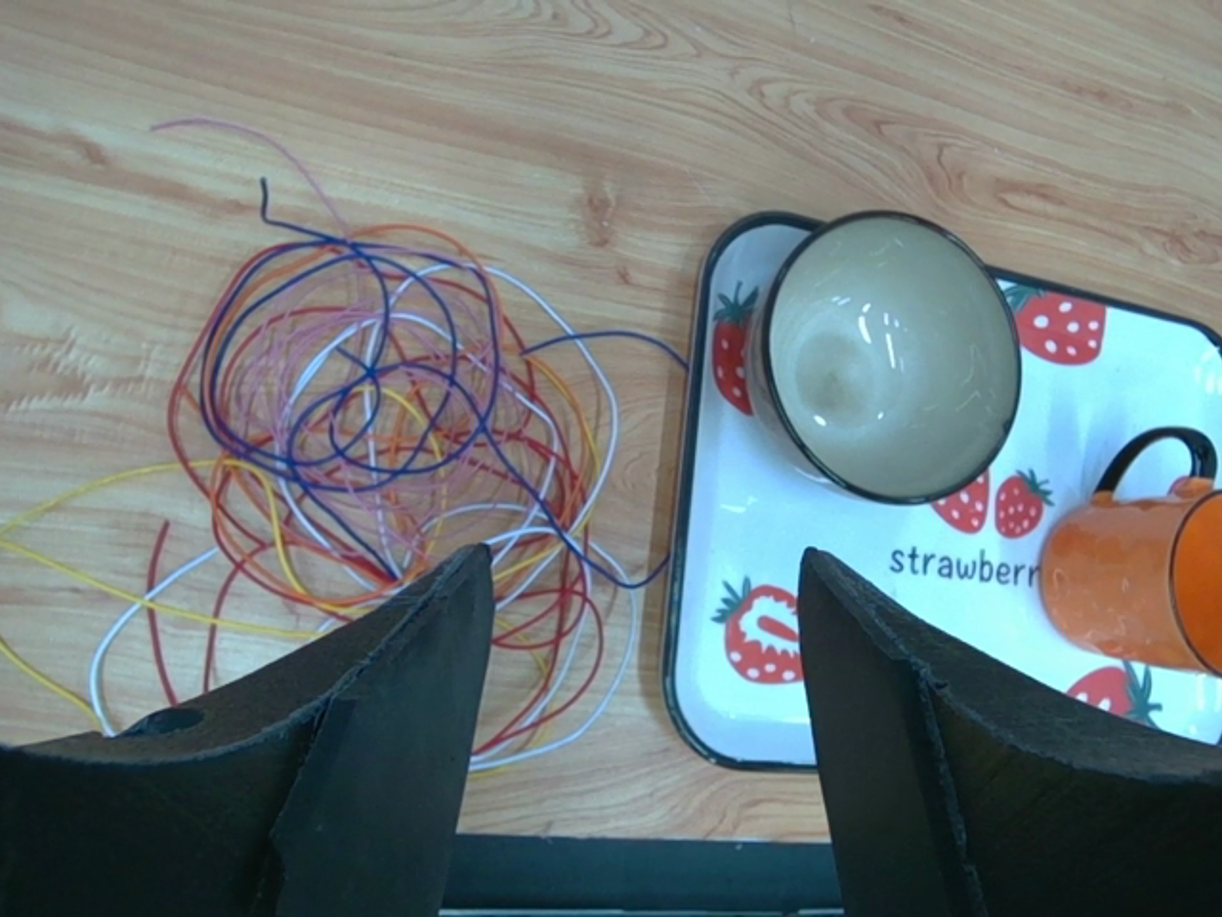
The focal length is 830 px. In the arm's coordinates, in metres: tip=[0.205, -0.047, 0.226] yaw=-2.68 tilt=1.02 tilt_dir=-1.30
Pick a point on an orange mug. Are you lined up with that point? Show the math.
Orange mug: pixel (1171, 572)
Where the gripper would land if it went straight down: (490, 559)
Gap right in the picture ≈ 0.295 m
Gap up in the picture ≈ 0.000 m
Picture right, in the arm's axes = (cos(yaw), sin(yaw)) = (cos(-2.68), sin(-2.68)) = (-0.895, -0.445)
Picture up, in the arm's axes = (-sin(yaw), cos(yaw)) = (0.445, -0.895)
Move = gap right · picture right + gap up · picture up = 0.295 · (-0.895, -0.445) + 0.000 · (0.445, -0.895) = (-0.264, -0.131) m
Target = tip + move = (0.205, -0.047) + (-0.264, -0.131) = (-0.059, -0.178) m
Distance to move = √((-0.264)² + (-0.131)²) = 0.295 m
Lined up (within 0.02 m)? 0.295 ≥ 0.02, so no
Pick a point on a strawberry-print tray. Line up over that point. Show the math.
Strawberry-print tray: pixel (1131, 371)
Where the gripper would land if it went straight down: (490, 559)
Gap right in the picture ≈ 0.370 m
Gap up in the picture ≈ 0.117 m
Picture right, in the arm's axes = (cos(yaw), sin(yaw)) = (cos(-2.68), sin(-2.68)) = (-0.895, -0.445)
Picture up, in the arm's axes = (-sin(yaw), cos(yaw)) = (0.445, -0.895)
Move = gap right · picture right + gap up · picture up = 0.370 · (-0.895, -0.445) + 0.117 · (0.445, -0.895) = (-0.279, -0.269) m
Target = tip + move = (0.205, -0.047) + (-0.279, -0.269) = (-0.074, -0.316) m
Distance to move = √((-0.279)² + (-0.269)²) = 0.388 m
Lined up already (within 0.02 m)? 0.388 ≥ 0.02, so no
